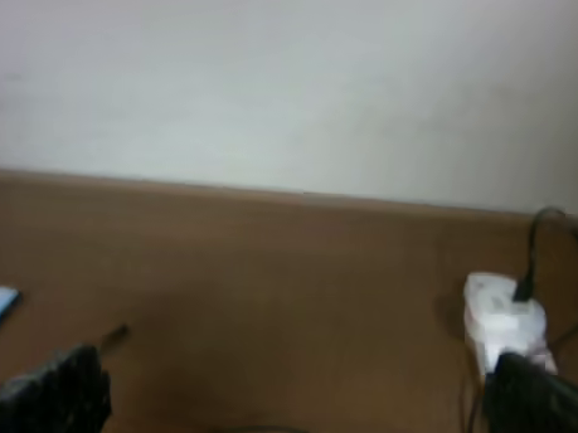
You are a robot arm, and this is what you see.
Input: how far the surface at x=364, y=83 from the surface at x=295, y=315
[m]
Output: My estimate is 0.33 metres.
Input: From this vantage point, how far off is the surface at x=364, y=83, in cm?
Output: I'd say 56 centimetres.
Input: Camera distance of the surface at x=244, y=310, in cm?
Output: Looks like 47 centimetres.
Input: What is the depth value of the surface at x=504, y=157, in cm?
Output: The surface at x=504, y=157 sits about 59 centimetres away.
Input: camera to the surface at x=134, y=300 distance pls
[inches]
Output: Around 19 inches.
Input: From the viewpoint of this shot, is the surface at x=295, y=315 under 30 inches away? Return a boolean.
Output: true
